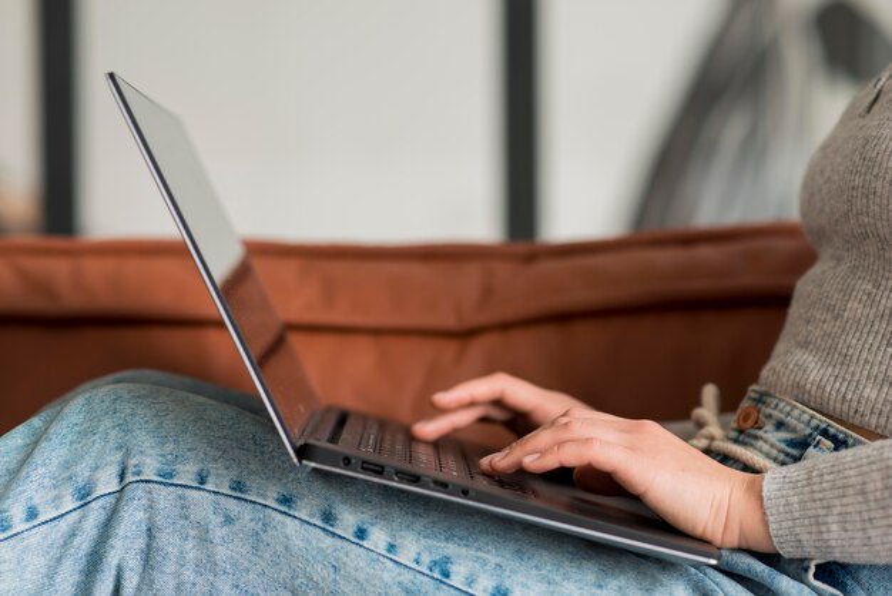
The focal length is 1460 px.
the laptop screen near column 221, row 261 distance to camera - 75.3 cm.
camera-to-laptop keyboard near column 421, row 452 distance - 74.1 cm.
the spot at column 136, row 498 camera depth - 65.7 cm.
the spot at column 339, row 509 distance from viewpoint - 65.4 cm.
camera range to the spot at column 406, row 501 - 67.1 cm.
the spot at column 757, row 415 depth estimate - 75.2 cm.
